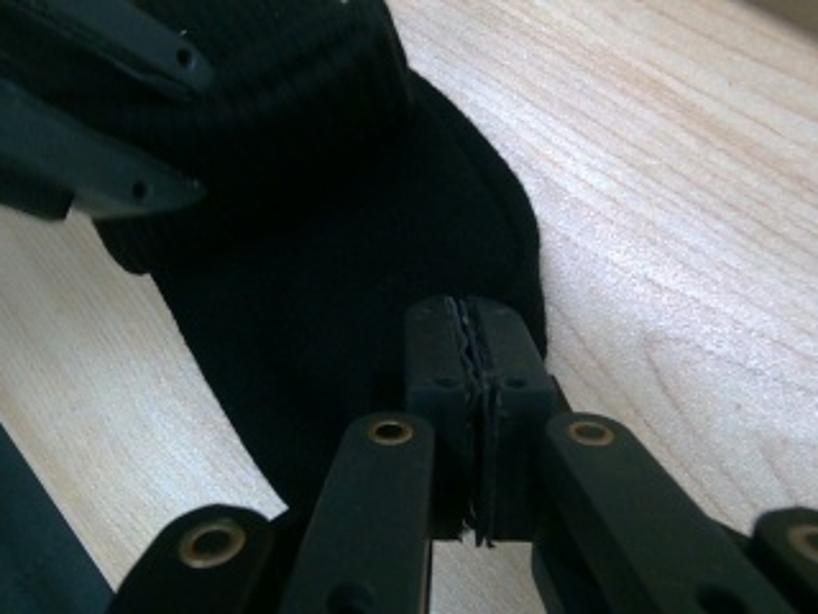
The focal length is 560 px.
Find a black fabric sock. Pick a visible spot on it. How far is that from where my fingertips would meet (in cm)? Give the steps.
Where the fingertips would meet: at (454, 349), depth ~ 11.2 cm
Black fabric sock: at (364, 216), depth ~ 12.1 cm
Ahead = object depth - fingertip depth = 12.1 - 11.2 = 0.9 cm
Right of the fingertips ~ -1.9 cm
Down from the fingertips ~ -2.8 cm
Total distance = sqrt(ahead**2 + right**2 + down**2) = sqrt(0.9**2 + (-1.9)**2 + (-2.8)**2) = 3.5 cm
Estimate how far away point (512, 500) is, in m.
0.08
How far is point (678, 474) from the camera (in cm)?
10.8
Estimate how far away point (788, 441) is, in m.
0.10
